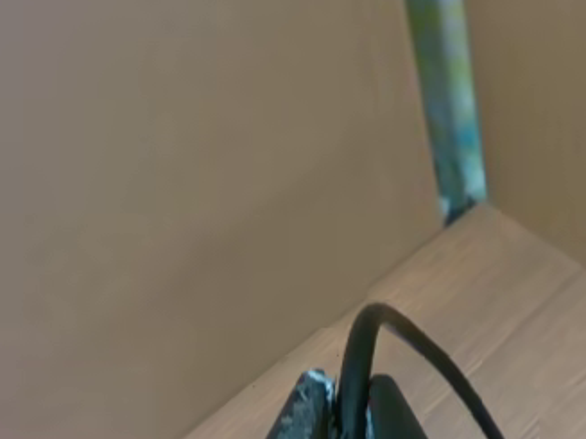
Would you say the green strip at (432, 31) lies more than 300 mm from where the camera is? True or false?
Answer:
true
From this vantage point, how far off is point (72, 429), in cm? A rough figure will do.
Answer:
61 cm
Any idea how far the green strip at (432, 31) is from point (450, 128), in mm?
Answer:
139 mm
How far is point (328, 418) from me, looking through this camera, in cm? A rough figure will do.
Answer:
8 cm
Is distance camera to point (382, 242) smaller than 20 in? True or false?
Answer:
false
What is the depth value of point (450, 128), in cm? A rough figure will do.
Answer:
70 cm
